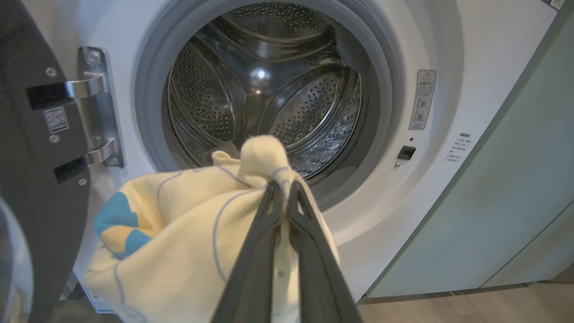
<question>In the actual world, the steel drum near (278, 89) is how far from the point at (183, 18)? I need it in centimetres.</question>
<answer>38.4</answer>
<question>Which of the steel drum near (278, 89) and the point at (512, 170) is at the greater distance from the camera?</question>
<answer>steel drum near (278, 89)</answer>
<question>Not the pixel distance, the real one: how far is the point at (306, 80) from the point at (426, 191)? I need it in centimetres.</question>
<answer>38.8</answer>
